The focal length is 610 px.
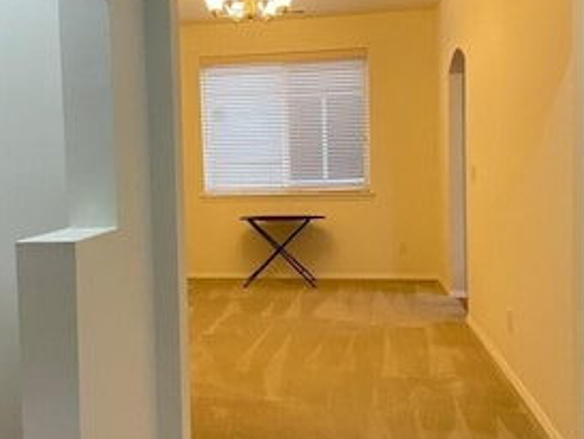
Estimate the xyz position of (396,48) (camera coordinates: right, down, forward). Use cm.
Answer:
(106, -176, 619)

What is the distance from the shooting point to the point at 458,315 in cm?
499

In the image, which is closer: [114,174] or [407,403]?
[114,174]

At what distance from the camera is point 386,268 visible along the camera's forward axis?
649 cm

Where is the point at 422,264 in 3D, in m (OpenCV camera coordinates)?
(1.35, 0.45, 6.46)

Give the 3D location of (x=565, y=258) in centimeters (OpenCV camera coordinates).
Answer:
(110, 15, 252)

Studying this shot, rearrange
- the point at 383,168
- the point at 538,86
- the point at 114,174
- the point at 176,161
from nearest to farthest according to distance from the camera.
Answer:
1. the point at 114,174
2. the point at 176,161
3. the point at 538,86
4. the point at 383,168

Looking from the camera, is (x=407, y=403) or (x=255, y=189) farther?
(x=255, y=189)

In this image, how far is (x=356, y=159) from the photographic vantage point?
6.44 metres

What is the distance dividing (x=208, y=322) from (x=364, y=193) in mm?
2344

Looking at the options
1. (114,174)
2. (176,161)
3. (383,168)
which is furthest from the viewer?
(383,168)

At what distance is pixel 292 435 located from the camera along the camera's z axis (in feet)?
9.50

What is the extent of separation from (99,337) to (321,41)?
505cm

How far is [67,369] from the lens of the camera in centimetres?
164

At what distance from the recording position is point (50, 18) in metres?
2.25

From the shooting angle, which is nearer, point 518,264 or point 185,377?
point 185,377

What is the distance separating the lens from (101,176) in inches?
75.7

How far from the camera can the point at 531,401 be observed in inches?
124

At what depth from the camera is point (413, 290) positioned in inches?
237

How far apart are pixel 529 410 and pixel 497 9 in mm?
2231

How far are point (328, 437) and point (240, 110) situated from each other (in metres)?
4.31

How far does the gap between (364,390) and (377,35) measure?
397 centimetres

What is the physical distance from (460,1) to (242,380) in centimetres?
328
